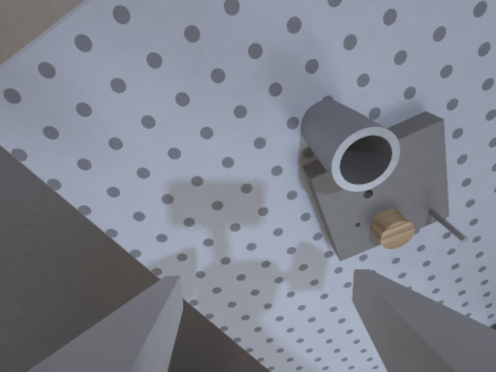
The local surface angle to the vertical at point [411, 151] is 90°.
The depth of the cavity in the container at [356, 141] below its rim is 5 cm.
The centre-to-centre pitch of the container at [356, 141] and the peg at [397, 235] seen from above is 9 cm.
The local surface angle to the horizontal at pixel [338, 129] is 89°.
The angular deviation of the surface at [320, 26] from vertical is 90°.
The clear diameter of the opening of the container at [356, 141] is 3 cm.
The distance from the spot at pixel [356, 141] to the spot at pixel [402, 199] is 7 cm.
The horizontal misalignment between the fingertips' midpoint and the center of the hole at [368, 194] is 9 cm.
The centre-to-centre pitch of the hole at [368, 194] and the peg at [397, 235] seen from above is 4 cm.
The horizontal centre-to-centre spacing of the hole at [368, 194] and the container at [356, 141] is 6 cm.
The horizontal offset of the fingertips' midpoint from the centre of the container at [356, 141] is 7 cm.
